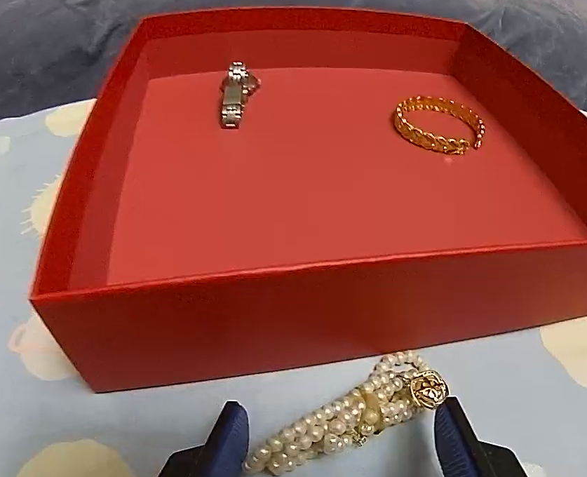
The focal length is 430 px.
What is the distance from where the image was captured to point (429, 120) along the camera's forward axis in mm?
260

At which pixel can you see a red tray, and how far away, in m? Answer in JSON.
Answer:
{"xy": [355, 308], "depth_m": 0.117}

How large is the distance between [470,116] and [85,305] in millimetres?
250

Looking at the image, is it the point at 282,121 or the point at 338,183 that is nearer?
the point at 338,183

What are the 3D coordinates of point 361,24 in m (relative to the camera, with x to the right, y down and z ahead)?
(0.044, -0.157, 0.286)

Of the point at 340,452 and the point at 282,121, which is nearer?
the point at 340,452

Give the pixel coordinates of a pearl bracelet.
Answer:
(335, 428)

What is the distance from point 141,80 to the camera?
255mm

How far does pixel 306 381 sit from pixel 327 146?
137mm

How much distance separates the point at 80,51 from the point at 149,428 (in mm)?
671

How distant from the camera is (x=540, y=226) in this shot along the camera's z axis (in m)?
0.195

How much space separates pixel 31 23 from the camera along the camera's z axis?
0.555 m

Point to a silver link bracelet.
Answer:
[234, 95]

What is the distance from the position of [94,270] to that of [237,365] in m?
0.063

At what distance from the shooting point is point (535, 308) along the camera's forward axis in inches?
5.43

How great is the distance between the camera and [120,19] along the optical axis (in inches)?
23.05

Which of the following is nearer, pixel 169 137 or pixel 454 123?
pixel 169 137

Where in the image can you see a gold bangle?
(439, 126)

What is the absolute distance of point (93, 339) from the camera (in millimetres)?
105

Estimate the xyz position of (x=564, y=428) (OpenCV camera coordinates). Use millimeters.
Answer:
(94, 64, 120)

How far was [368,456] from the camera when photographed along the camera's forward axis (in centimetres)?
11.5
